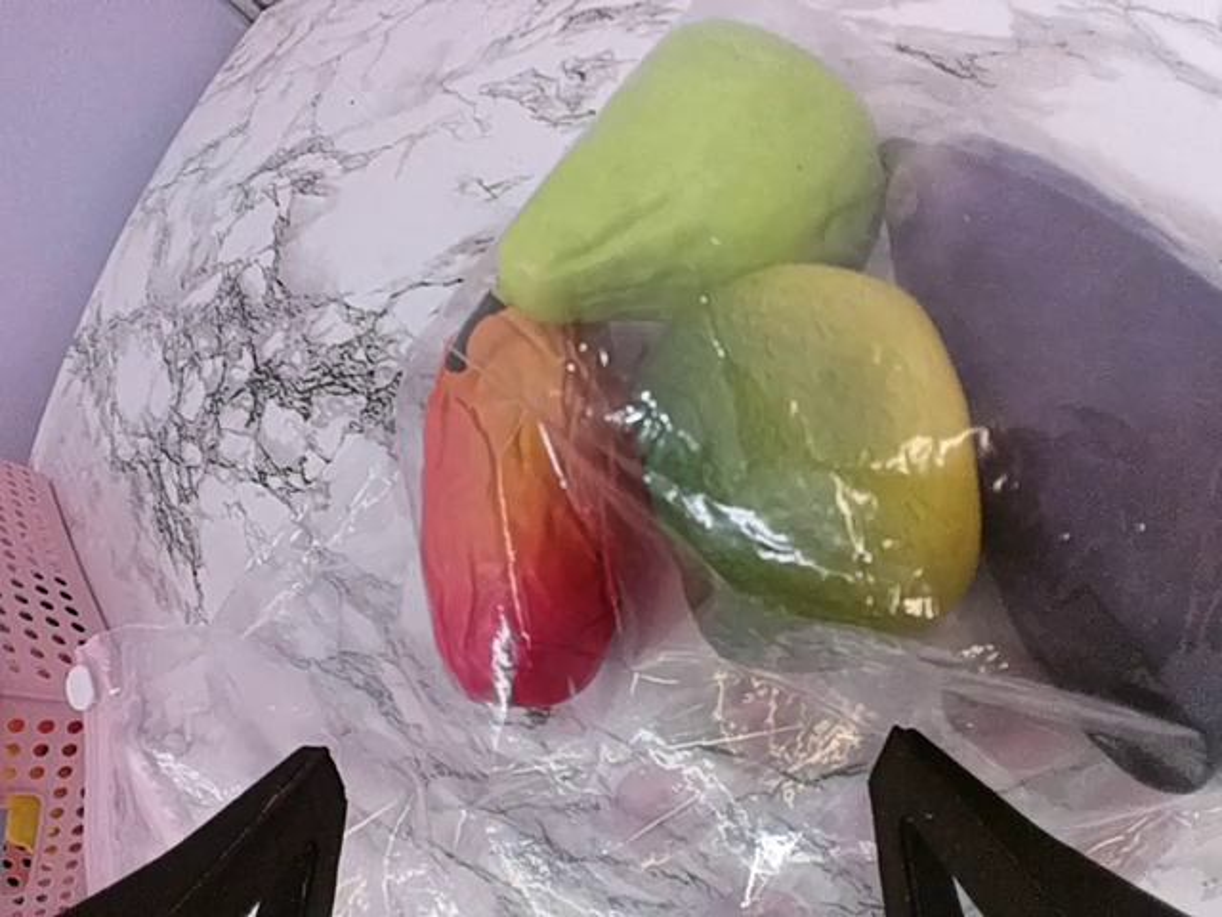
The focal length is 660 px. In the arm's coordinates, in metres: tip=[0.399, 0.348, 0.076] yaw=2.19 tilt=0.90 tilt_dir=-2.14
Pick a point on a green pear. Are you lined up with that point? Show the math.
Green pear: pixel (697, 161)
Going straight down, the gripper lands at: (714, 745)
Error right in the image ≈ 0.022 m (measured parallel to the ground, though from here the point appears left of the landing spot)
Error up in the image ≈ 0.106 m
Image right, in the arm's axes = (cos(yaw), sin(yaw)) = (cos(2.19), sin(2.19)) = (-0.580, 0.814)
Image up, in the arm's axes = (-sin(yaw), cos(yaw)) = (-0.814, -0.580)
Move = error right * image right + error up * image up = 0.022 * (-0.580, 0.814) + 0.106 * (-0.814, -0.580) = (-0.099, -0.044) m
New position = tip + move = (0.399, 0.348) + (-0.099, -0.044) = (0.300, 0.304) m
Distance to move = sqrt((-0.099)^2 + (-0.044)^2) = 0.108 m
Lined up (within 0.02 m)? 0.108 >= 0.02, so no
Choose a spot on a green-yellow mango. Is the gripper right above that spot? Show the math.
Green-yellow mango: pixel (821, 442)
Going straight down, the gripper lands at: (714, 745)
Error right in the image ≈ 0.036 m
Error up in the image ≈ 0.048 m
Image right, in the arm's axes = (cos(yaw), sin(yaw)) = (cos(2.19), sin(2.19)) = (-0.580, 0.814)
Image up, in the arm's axes = (-sin(yaw), cos(yaw)) = (-0.814, -0.580)
Move = error right * image right + error up * image up = 0.036 * (-0.580, 0.814) + 0.048 * (-0.814, -0.580) = (-0.060, 0.001) m
New position = tip + move = (0.399, 0.348) + (-0.060, 0.001) = (0.339, 0.349) m
Distance to move = sqrt((-0.060)^2 + 0.001^2) = 0.060 m
Lined up (within 0.02 m)? 0.060 >= 0.02, so no
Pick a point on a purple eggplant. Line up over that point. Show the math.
Purple eggplant: pixel (1077, 363)
Going straight down, the gripper lands at: (714, 745)
Error right in the image ≈ 0.076 m
Error up in the image ≈ 0.054 m
Image right, in the arm's axes = (cos(yaw), sin(yaw)) = (cos(2.19), sin(2.19)) = (-0.580, 0.814)
Image up, in the arm's axes = (-sin(yaw), cos(yaw)) = (-0.814, -0.580)
Move = error right * image right + error up * image up = 0.076 * (-0.580, 0.814) + 0.054 * (-0.814, -0.580) = (-0.088, 0.031) m
New position = tip + move = (0.399, 0.348) + (-0.088, 0.031) = (0.311, 0.379) m
Distance to move = sqrt((-0.088)^2 + 0.031^2) = 0.093 m
Already lined up (within 0.02 m)? 0.093 >= 0.02, so no
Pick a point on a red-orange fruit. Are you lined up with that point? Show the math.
Red-orange fruit: pixel (516, 516)
Going straight down, the gripper lands at: (714, 745)
Error right in the image ≈ -0.026 m
Error up in the image ≈ 0.049 m
Image right, in the arm's axes = (cos(yaw), sin(yaw)) = (cos(2.19), sin(2.19)) = (-0.580, 0.814)
Image up, in the arm's axes = (-sin(yaw), cos(yaw)) = (-0.814, -0.580)
Move = error right * image right + error up * image up = -0.026 * (-0.580, 0.814) + 0.049 * (-0.814, -0.580) = (-0.025, -0.050) m
New position = tip + move = (0.399, 0.348) + (-0.025, -0.050) = (0.374, 0.298) m
Distance to move = sqrt((-0.025)^2 + (-0.050)^2) = 0.056 m
Lined up (within 0.02 m)? 0.056 >= 0.02, so no
